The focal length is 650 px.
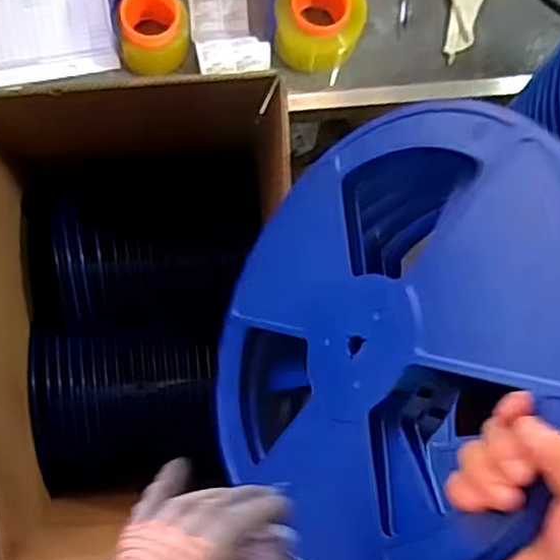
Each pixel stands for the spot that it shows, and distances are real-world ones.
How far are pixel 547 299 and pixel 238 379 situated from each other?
0.256 m

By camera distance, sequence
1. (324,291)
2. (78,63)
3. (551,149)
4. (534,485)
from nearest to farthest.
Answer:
(534,485) → (551,149) → (324,291) → (78,63)

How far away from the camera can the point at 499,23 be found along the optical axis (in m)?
1.061

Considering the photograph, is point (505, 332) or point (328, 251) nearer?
point (505, 332)

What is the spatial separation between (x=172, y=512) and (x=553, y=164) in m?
0.293

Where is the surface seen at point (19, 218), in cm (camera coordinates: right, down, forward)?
(-39.1, -8.6, 96.0)

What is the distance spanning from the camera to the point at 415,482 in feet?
1.349

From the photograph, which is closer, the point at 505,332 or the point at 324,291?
the point at 505,332

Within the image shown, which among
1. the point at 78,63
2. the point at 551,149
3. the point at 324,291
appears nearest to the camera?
the point at 551,149

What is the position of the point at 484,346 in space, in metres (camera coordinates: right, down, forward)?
(0.123, 0.045, 0.416)

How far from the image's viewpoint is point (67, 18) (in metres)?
0.987

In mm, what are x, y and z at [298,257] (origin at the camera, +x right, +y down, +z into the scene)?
(12, -12, 543)

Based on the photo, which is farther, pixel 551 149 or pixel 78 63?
pixel 78 63

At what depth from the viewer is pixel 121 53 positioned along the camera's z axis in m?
0.958

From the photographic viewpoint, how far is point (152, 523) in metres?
0.348

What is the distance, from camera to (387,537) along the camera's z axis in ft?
1.319

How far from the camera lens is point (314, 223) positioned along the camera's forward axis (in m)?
0.537

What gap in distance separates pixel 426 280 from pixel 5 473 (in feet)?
1.963

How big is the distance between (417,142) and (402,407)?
0.591 ft

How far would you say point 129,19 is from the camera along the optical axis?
93.1 cm

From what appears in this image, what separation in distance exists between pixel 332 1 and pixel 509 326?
0.704 meters

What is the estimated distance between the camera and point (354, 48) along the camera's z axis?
1016mm
